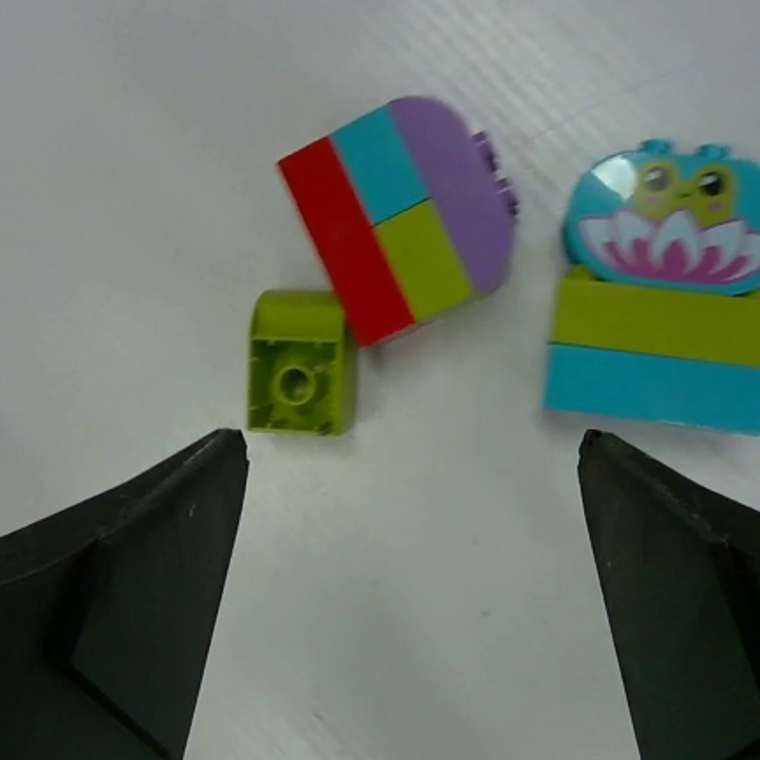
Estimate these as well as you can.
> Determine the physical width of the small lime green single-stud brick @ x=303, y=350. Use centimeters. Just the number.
3.3
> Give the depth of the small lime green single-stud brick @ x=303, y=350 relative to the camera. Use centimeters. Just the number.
22.5
